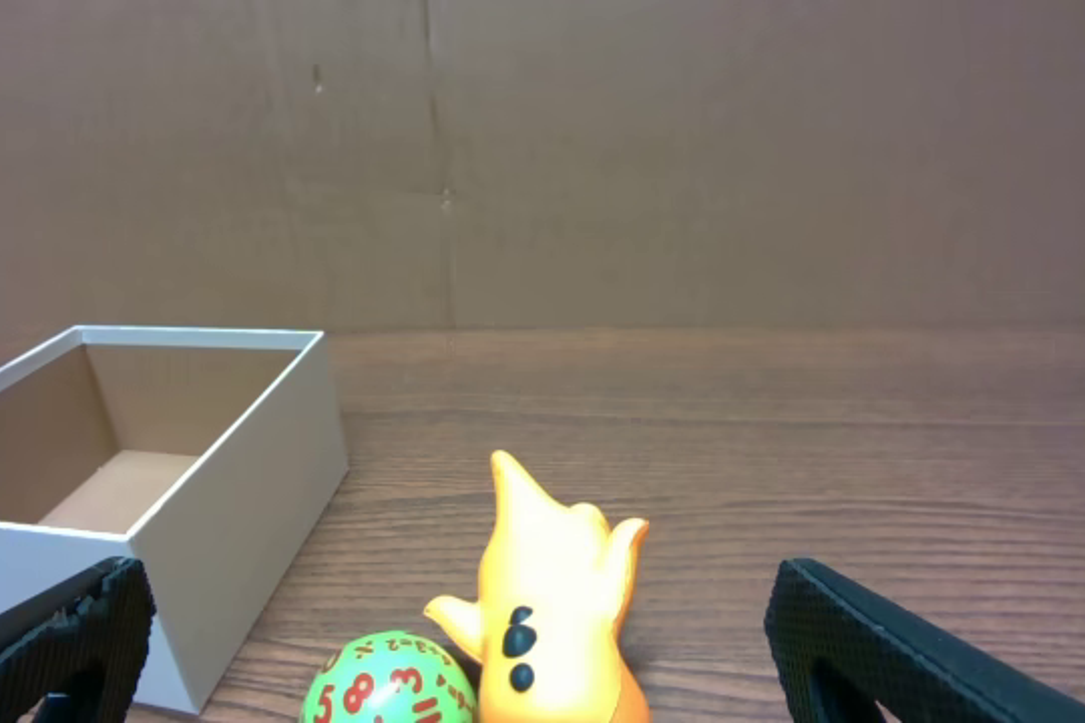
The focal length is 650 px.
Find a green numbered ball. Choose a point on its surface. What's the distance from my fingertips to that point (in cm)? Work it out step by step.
Where the fingertips would meet: pixel (448, 598), depth ≈ 9.5 cm
Green numbered ball: pixel (390, 681), depth ≈ 21.9 cm
Forward = object depth − fingertip depth = 21.9 − 9.5 = 12.4 cm
Right of the fingertips ≈ -2.0 cm
Down from the fingertips ≈ 7.4 cm
Distance = √(forward² + right² + down²) = √(12.4² + (-2.0)² + 7.4²) = 14.6 cm
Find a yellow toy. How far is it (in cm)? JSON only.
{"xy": [539, 629], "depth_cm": 23.7}
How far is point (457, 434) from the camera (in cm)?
47.6
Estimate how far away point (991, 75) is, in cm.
48.7
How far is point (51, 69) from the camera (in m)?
0.580
